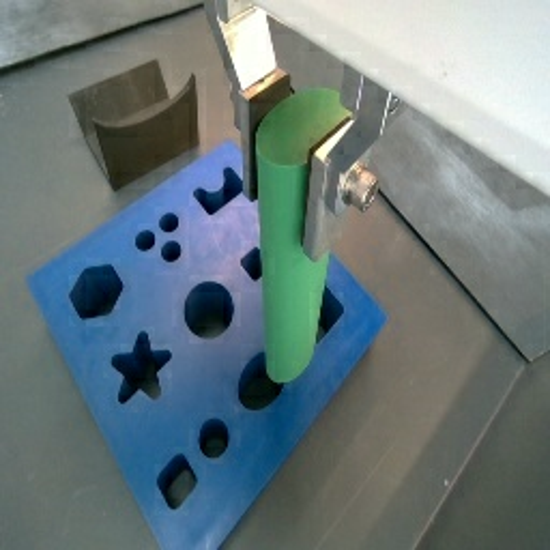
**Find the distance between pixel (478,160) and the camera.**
Approximately 39.3 centimetres.

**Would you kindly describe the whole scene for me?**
A metal gripper is holding a long, upright piece over a board with variously shaped holes, including a star and a hexagon. The board rests on a grey surface, and a dark bracket-like part with a curved edge stands behind it.

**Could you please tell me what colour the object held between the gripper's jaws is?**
The object held in the gripper is green.

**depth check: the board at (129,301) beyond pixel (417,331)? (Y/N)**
N.

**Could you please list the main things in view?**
In view are a gripper with metal jaws, a green bar, a blue board with shaped holes, a dark bracket-like part and a grey work surface.

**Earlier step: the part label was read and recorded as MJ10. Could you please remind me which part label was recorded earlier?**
MJ10

